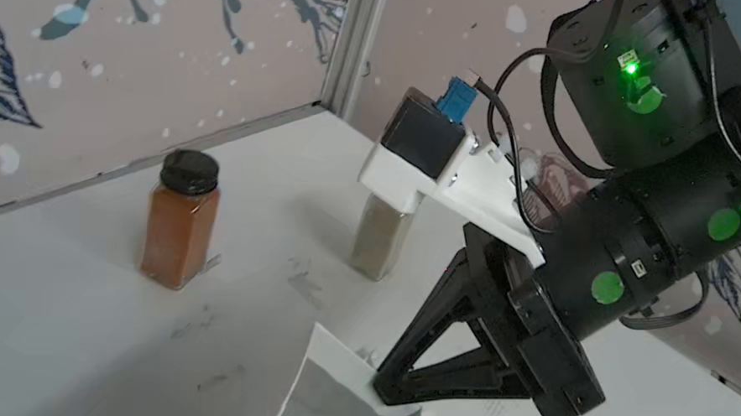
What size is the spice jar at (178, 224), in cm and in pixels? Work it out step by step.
Physical size ≈ 11.2 cm
Endpoints: (165, 284), (196, 151)
Size in pixels = √((196 - 165)² + (284 - 151)²) = 137 px
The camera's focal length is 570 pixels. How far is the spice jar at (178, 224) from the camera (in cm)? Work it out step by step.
Distance from the camera = focal length × physical size / size in pixels = 570 × 11.2 / 137 = 46.6 cm
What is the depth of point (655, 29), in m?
0.229
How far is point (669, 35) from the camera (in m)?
0.232
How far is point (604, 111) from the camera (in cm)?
24.4
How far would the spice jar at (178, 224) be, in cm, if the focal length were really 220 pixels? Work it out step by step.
Distance from the camera = focal length × physical size / size in pixels = 220 × 11.2 / 137 = 18.0 cm
